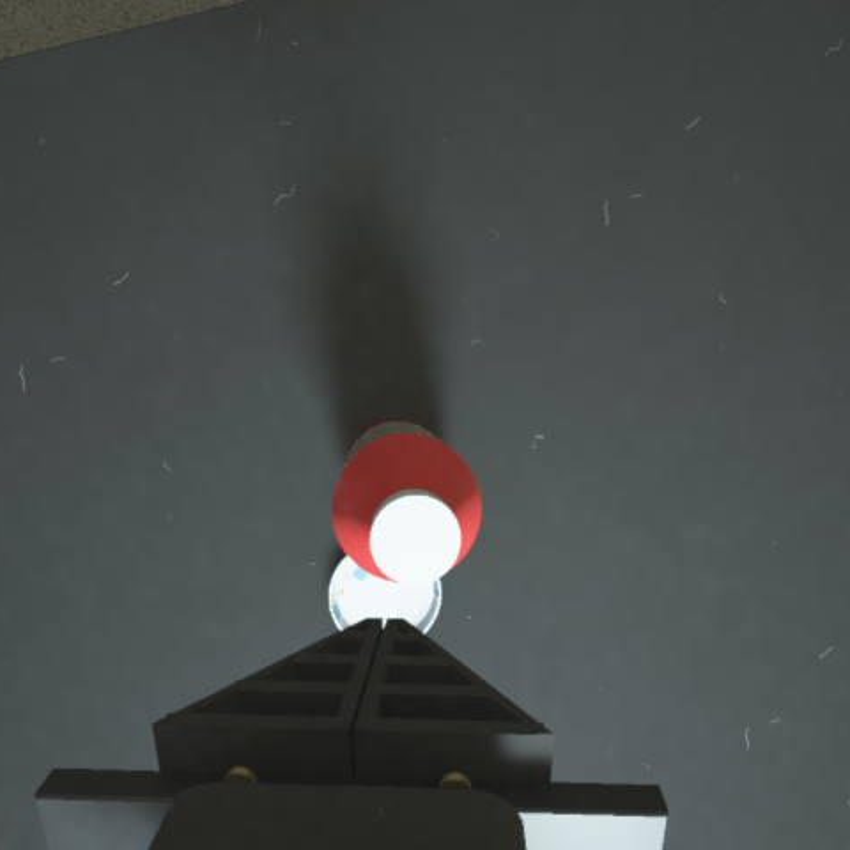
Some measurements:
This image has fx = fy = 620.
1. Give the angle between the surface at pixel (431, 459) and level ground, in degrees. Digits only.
62
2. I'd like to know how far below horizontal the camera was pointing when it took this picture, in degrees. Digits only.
84
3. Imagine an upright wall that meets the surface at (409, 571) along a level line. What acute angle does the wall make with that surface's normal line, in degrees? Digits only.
0
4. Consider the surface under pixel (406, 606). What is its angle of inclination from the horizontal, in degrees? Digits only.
0
